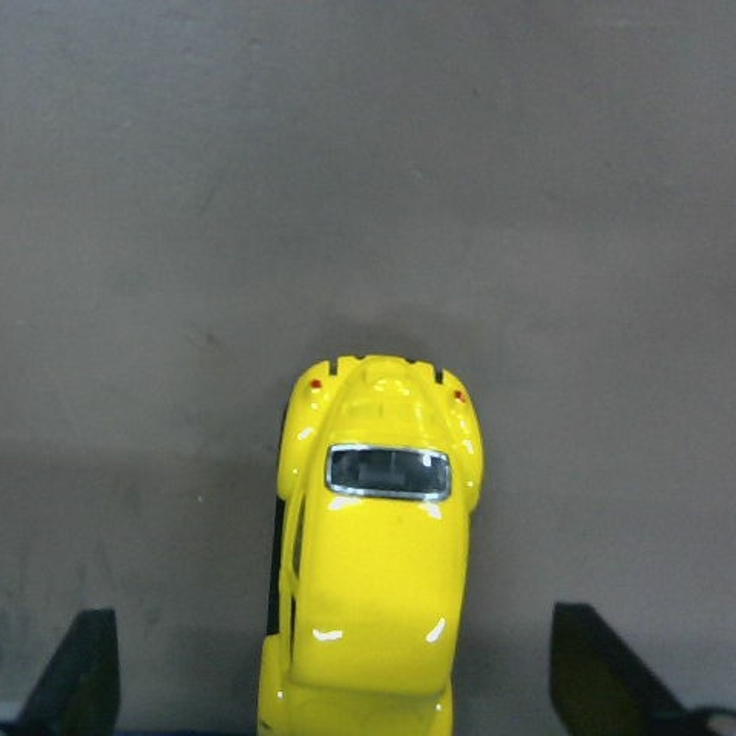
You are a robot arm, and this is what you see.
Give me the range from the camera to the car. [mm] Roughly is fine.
142

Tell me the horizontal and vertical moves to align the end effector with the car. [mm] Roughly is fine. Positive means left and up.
(-9, +47)

